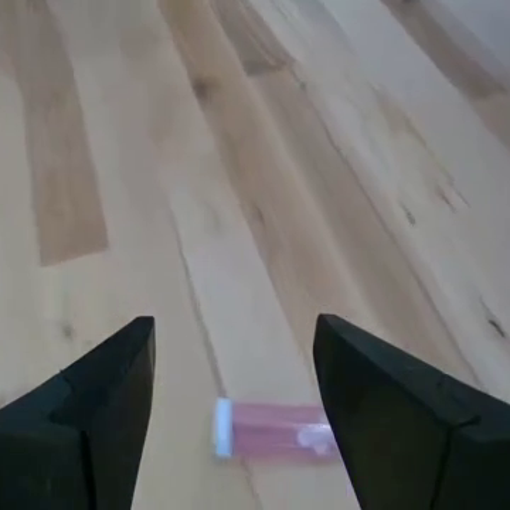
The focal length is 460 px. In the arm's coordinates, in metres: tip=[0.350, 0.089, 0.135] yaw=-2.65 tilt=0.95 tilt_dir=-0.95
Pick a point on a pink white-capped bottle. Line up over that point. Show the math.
Pink white-capped bottle: at (274, 428)
Going straight down, the gripper lands at: (265, 448)
Gap right in the image ≈ 0.006 m
Gap up in the image ≈ 0.008 m
Image right, in the arm's axes = (cos(yaw), sin(yaw)) = (cos(-2.65), sin(-2.65)) = (-0.882, -0.472)
Image up, in the arm's axes = (-sin(yaw), cos(yaw)) = (0.472, -0.882)
Move = gap right × image right + gap up × image up = 0.006 × (-0.882, -0.472) + 0.008 × (0.472, -0.882) = (-0.002, -0.010) m
Target = tip + move = (0.350, 0.089) + (-0.002, -0.010) = (0.348, 0.079) m
Distance to move = √((-0.002)² + (-0.010)²) = 0.010 m
Lined up to begin with (within 0.02 m)? 0.010 < 0.02, so yes
